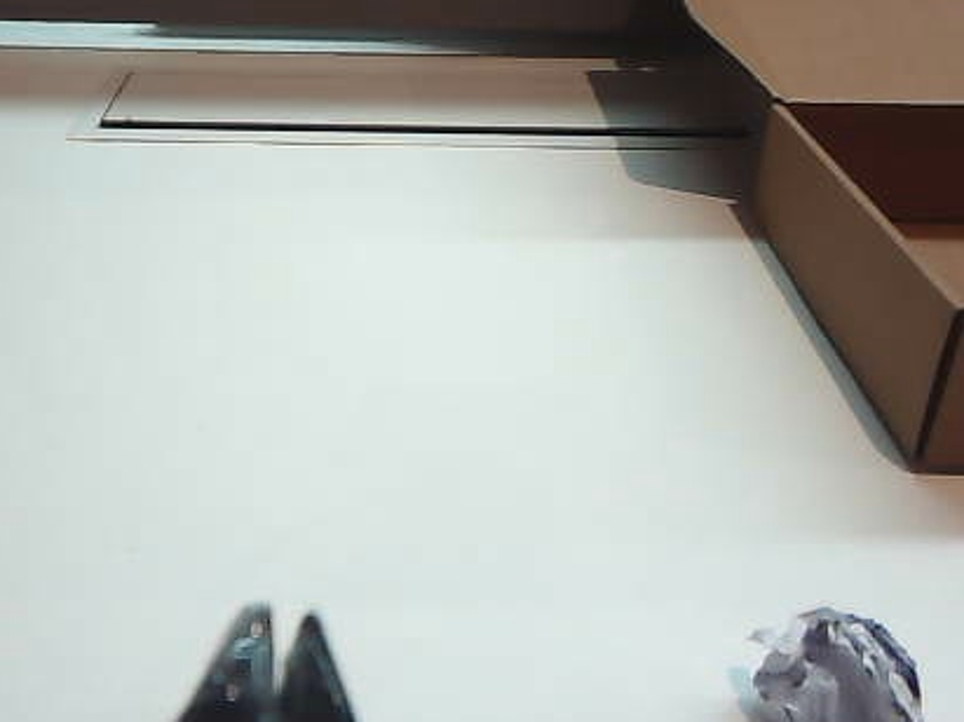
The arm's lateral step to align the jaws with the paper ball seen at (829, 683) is 12 centimeters right.
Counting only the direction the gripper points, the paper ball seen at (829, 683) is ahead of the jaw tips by 11 centimeters.
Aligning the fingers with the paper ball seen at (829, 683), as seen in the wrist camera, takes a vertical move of 14 centimeters down.
